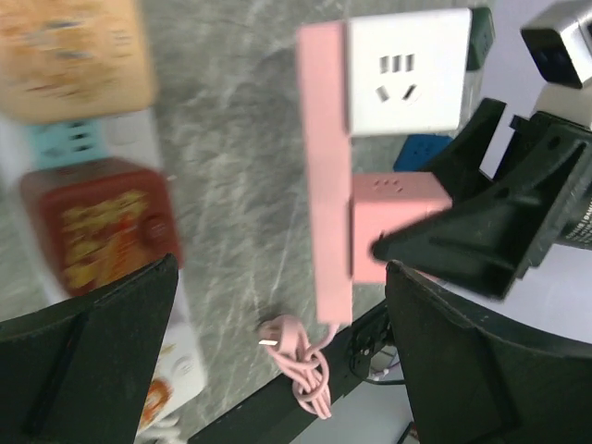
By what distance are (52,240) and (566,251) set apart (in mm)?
763

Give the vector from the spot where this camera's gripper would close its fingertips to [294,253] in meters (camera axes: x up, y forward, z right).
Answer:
(-0.014, 0.238, 0.006)

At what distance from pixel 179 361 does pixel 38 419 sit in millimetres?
136

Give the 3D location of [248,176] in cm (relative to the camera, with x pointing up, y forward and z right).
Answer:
(4.2, 31.7, -4.0)

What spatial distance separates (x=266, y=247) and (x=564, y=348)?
302 millimetres

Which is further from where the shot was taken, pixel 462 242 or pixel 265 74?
pixel 265 74

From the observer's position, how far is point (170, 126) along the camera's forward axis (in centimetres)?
25.7

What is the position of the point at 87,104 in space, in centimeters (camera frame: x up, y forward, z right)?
(4.7, 14.0, -8.1)

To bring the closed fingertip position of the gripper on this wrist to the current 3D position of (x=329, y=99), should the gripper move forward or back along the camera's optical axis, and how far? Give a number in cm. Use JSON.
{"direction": "forward", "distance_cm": 4.6}

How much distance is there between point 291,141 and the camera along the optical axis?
34.4cm

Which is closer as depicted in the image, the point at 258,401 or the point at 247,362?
the point at 247,362

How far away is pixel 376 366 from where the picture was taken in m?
0.603

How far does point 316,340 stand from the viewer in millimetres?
463

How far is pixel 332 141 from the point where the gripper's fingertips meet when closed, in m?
0.090

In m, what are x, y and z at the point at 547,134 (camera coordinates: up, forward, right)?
(0.046, 0.185, 0.130)

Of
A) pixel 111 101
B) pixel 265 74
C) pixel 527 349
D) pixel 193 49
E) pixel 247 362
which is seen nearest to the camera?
pixel 527 349

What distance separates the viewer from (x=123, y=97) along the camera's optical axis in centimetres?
14.8

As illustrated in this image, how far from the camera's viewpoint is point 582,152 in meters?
0.169

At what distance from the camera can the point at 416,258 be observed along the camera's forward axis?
21.7 cm

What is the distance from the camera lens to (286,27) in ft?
1.002

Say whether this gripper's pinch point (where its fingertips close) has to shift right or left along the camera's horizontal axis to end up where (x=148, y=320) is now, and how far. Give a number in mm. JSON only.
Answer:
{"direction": "left", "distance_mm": 44}

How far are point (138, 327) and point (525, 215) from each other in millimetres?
198

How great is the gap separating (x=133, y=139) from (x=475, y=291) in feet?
0.734

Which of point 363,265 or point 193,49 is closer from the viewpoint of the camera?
point 363,265

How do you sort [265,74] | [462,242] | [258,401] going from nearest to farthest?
[462,242]
[265,74]
[258,401]

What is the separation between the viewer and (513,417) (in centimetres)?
6.3

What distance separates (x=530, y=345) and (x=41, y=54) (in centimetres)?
16.8
